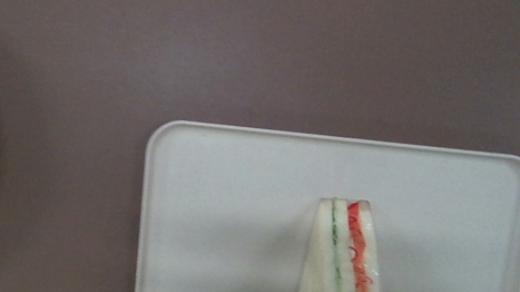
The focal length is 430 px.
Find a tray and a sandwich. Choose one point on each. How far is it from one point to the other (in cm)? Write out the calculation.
Tray: pixel (226, 241), depth: about 42.9 cm
Sandwich: pixel (342, 269), depth: about 37.8 cm
Gap across the image: about 10.3 cm
Depth gap = 42.9 - 37.8 = 5.1 cm
Distance = sqrt(gap across the image^2 + depth gap^2) = sqrt(10.3^2 + 5.1^2) = 11.5 cm
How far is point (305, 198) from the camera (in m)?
0.42
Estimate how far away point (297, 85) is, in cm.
41.5
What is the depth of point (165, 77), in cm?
41.9
